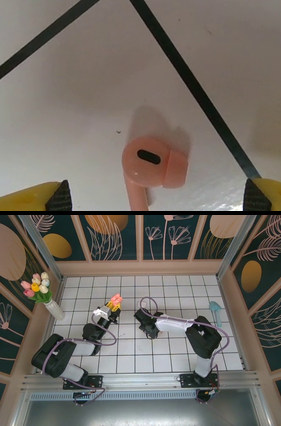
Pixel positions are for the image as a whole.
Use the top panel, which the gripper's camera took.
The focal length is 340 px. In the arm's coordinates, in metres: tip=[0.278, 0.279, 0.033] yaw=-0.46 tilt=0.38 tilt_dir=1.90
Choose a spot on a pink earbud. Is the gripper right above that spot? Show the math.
Pink earbud: at (148, 171)
Where the gripper would land: (166, 176)
Error right in the picture ≈ -0.005 m
Error up in the picture ≈ 0.002 m
Picture right, in the arm's axes = (cos(yaw), sin(yaw)) = (cos(-0.46), sin(-0.46)) = (0.896, -0.444)
Picture up, in the arm's axes = (-sin(yaw), cos(yaw)) = (0.444, 0.896)
Move = error right · picture right + error up · picture up = -0.005 · (0.896, -0.444) + 0.002 · (0.444, 0.896) = (-0.004, 0.004) m
New position = tip + move = (0.278, 0.279) + (-0.004, 0.004) = (0.274, 0.283) m
Length of the move = √((-0.004)² + 0.004²) = 0.006 m
Lined up (within 0.02 m)? 0.006 < 0.02, so yes
